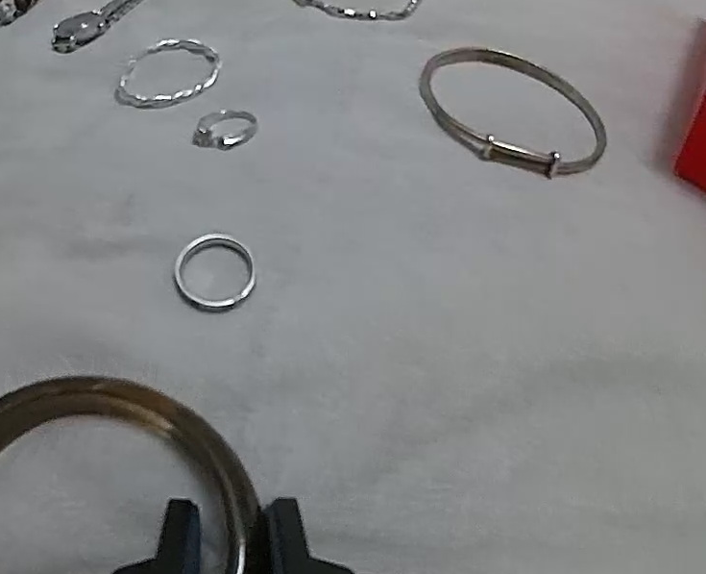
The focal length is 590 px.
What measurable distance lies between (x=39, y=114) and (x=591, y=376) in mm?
199

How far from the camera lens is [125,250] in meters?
0.151

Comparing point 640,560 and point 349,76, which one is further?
point 349,76

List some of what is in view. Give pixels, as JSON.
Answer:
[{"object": "dark bangle", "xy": [87, 513]}]

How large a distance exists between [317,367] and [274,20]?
0.535 feet

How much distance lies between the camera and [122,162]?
0.567 ft

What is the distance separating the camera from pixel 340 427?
4.93 inches

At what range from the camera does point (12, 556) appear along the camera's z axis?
0.100 meters

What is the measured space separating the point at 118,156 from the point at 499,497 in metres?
0.147

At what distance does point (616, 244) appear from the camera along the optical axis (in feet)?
0.545

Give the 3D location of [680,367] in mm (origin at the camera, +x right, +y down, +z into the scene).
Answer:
(90, 18, 142)

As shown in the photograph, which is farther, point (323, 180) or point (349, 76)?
point (349, 76)

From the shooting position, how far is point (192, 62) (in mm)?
209

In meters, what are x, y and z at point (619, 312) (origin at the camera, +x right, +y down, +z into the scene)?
(0.074, 0.005, 0.151)

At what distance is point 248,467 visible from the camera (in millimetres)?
118

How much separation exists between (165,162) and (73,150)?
35mm

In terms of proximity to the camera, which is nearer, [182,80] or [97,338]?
[97,338]

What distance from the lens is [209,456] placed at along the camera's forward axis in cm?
11.5
